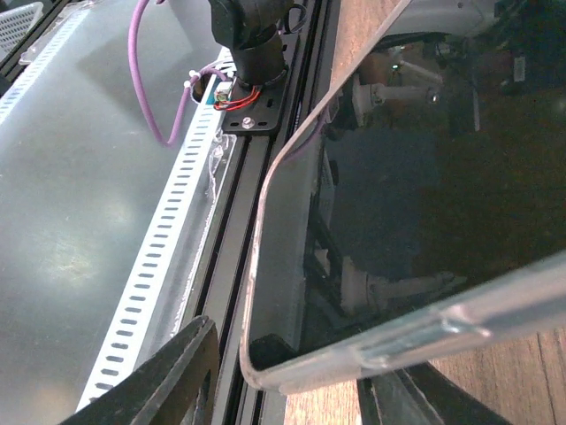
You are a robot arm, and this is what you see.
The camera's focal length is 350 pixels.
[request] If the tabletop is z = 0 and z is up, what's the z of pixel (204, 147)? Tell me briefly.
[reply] Its height is 0.0 in.
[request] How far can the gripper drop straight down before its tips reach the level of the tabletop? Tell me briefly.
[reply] I'd estimate 7.6 in.
